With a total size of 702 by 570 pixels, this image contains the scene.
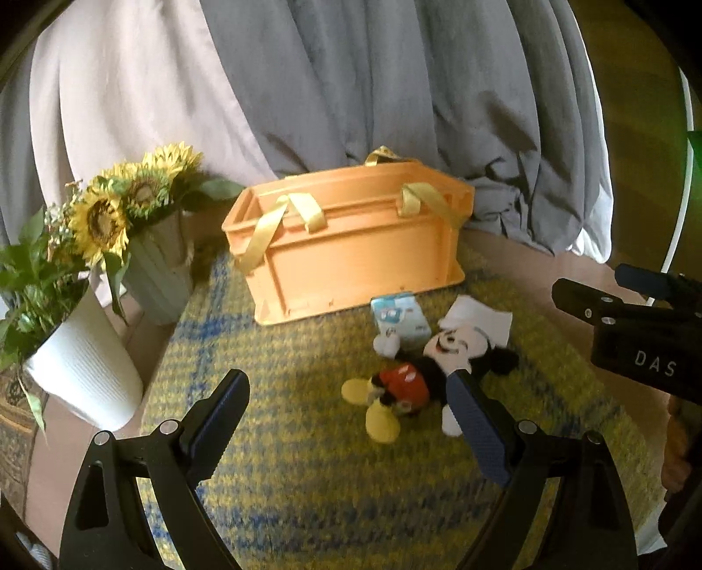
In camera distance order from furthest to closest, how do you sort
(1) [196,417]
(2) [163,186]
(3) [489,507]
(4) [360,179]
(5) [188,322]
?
(4) [360,179] → (5) [188,322] → (2) [163,186] → (3) [489,507] → (1) [196,417]

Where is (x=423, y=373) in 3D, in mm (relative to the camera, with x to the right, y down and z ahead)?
(63, 63, 212)

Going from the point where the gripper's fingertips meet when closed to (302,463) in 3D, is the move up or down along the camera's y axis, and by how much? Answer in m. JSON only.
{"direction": "down", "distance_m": 0.106}

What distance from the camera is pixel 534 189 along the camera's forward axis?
414 mm

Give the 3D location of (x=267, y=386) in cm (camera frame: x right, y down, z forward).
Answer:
(-8.4, 9.3, 26.2)

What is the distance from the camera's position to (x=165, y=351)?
1.046 ft

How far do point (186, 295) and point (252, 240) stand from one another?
0.691ft

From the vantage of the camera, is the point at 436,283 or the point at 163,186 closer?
the point at 163,186

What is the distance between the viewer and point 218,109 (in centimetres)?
36.2

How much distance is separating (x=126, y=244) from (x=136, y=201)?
2.02 inches

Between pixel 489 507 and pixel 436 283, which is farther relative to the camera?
pixel 436 283

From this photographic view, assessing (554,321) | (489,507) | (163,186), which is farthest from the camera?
(554,321)

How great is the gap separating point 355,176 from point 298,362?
0.302 meters

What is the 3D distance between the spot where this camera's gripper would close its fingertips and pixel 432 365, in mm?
115

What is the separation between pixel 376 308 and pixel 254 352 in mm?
152

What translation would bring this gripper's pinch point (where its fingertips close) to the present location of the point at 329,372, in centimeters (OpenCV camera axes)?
(-1.8, 4.3, 14.1)

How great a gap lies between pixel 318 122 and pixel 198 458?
0.456m

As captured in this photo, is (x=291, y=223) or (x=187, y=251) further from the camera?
(x=187, y=251)

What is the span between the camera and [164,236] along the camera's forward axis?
30.2 centimetres

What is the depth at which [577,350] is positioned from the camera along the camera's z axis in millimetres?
235

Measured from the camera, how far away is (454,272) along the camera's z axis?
353mm

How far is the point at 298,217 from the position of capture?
0.829 ft

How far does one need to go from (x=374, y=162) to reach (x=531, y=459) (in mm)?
445

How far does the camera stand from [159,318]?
361mm

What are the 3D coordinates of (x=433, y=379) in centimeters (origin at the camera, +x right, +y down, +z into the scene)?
(7.2, 6.7, 20.9)

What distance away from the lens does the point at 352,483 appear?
0.584 feet

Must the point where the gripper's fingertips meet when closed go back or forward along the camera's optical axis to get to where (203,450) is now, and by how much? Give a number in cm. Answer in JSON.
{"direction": "back", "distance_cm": 6.6}
